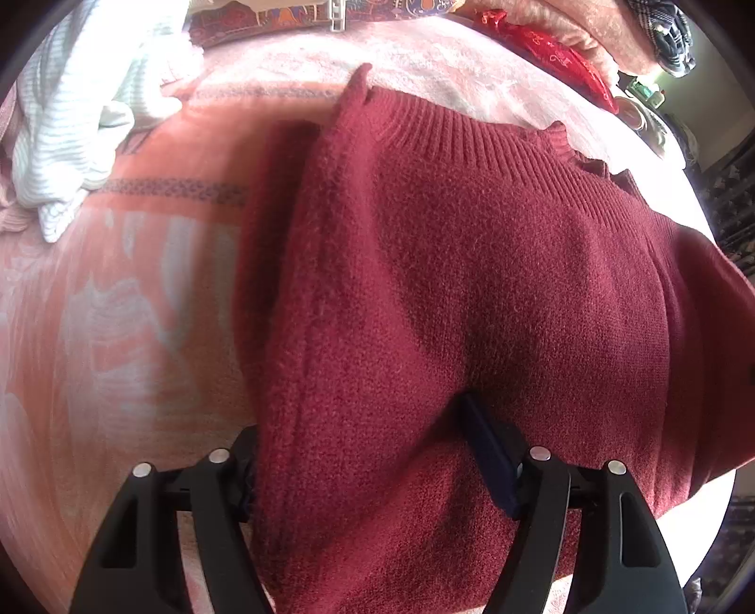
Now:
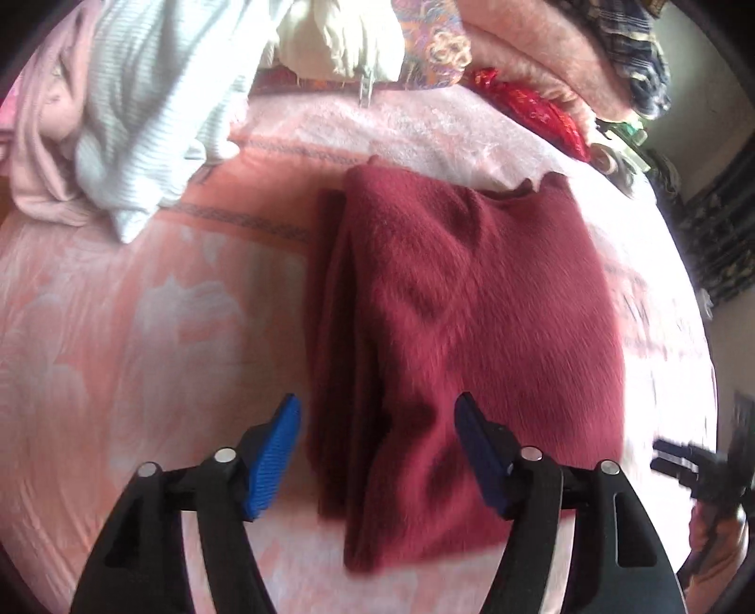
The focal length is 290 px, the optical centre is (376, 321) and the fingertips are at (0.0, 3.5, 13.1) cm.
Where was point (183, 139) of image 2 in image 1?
[91, 104]
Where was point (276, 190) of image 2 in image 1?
[215, 142]
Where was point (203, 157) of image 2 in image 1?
[130, 120]
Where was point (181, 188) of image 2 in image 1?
[107, 163]
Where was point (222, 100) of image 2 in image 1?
[145, 49]
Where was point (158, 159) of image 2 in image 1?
[62, 135]
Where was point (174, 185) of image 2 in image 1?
[96, 162]
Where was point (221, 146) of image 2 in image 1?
[149, 103]
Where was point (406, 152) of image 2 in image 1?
[400, 81]
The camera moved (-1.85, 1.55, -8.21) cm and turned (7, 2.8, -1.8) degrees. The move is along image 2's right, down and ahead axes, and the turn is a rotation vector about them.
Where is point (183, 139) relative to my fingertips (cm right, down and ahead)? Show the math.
Same point in image 1: (91, 104)
Lens distortion: too large to triangulate
Depth ≈ 15.7 cm
Right of the camera ≈ -15.3 cm
Down from the camera ≈ -14.4 cm
From the fingertips = (right, down, depth) − fingertips = (-15.3, -14.4, 15.7) − (0.0, 3.5, 13.1) = (-15.3, -17.9, 2.6) cm
Between the fingers? no
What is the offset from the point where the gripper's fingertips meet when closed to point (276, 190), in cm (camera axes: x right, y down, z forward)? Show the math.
Same point in image 1: (215, 142)
Lens distortion: too large to triangulate
Depth ≈ 22.9 cm
Right of the camera ≈ -8.9 cm
Down from the camera ≈ -11.6 cm
From the fingertips = (right, down, depth) − fingertips = (-8.9, -11.6, 22.9) − (0.0, 3.5, 13.1) = (-8.9, -15.1, 9.8) cm
Between the fingers? no
